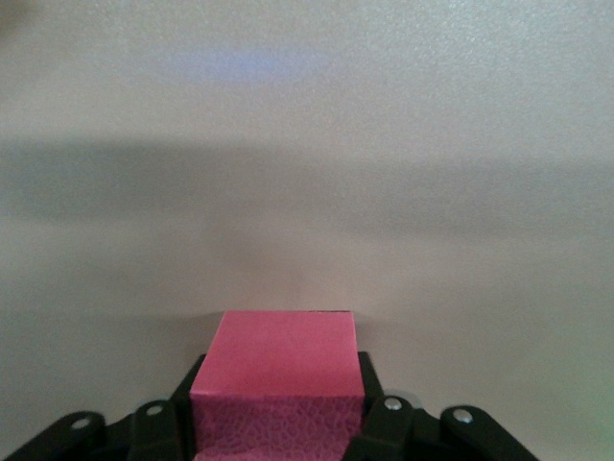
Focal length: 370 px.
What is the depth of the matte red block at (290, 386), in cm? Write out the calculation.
Real size ~ 5.4 cm
Opposite edges: (192, 386), (362, 386)
Size in pixels = 362 - 192 = 170 px
Distance = focal length * real size / size in pixels = 370 * 5.4 / 170 = 11.8 cm
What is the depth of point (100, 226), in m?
0.157
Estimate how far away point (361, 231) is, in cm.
15.9
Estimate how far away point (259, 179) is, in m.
0.150
